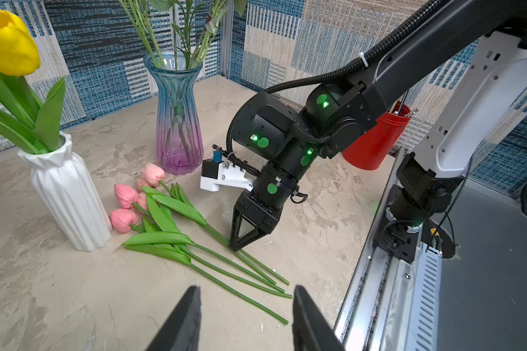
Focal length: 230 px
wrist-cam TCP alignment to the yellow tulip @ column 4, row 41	17 centimeters left, 9 centimeters up
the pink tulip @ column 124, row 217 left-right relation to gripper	left
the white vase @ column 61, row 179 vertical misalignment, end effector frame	5 centimeters down
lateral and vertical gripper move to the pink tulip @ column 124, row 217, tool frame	20 centimeters left, 15 centimeters down
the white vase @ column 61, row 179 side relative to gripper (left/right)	left
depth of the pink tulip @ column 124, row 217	38 centimeters
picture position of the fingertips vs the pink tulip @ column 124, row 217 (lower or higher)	lower
